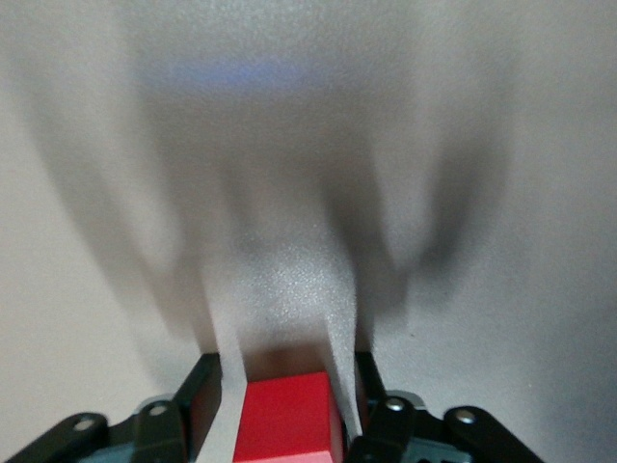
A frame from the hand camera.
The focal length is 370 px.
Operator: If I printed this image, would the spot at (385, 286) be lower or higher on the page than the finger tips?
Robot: higher
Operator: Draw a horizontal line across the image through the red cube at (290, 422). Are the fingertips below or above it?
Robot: above
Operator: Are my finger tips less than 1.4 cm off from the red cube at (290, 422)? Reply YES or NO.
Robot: NO
